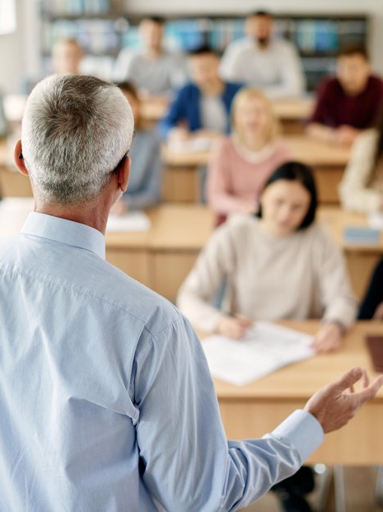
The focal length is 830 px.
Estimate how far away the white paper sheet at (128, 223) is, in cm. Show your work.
Edge pixels: (107, 222), (150, 221)
True size ~ 20.1 cm
Size in pixels = sqrt((150 - 107)**2 + (222 - 221)**2) = 43 px
Distance from the camera = focal length * true size / size in pixels = 830 * 20.1 / 43 = 388.0 cm
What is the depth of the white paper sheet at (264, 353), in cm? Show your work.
Edge pixels: (209, 369), (312, 337)
True size ~ 32.7 cm
Size in pixels = sqrt((312 - 209)**2 + (369 - 337)**2) = 108 px
Distance from the camera = focal length * true size / size in pixels = 830 * 32.7 / 108 = 251.3 cm
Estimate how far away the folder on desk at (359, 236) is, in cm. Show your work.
Edge pixels: (343, 235), (380, 236)
True size ~ 16.4 cm
Size in pixels = sqrt((380 - 343)**2 + (236 - 235)**2) = 37 px
Distance from the camera = focal length * true size / size in pixels = 830 * 16.4 / 37 = 367.9 cm
